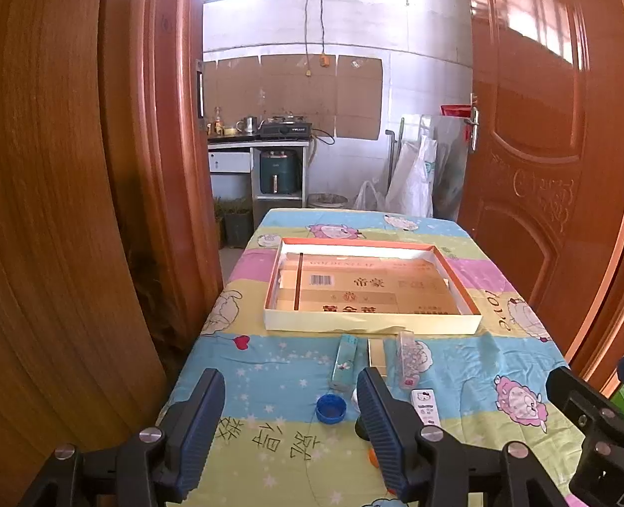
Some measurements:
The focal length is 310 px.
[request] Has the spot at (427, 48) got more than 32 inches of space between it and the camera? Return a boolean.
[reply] True
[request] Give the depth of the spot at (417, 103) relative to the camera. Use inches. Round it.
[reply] The camera is 81 inches from the spot at (417, 103).
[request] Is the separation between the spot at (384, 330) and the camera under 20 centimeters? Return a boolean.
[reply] False
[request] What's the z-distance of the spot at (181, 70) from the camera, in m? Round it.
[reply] Estimated at 0.29 meters.
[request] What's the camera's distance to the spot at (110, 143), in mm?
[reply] I'd estimate 254 millimeters.
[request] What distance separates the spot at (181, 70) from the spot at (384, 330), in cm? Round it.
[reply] It comes to 41 centimeters.
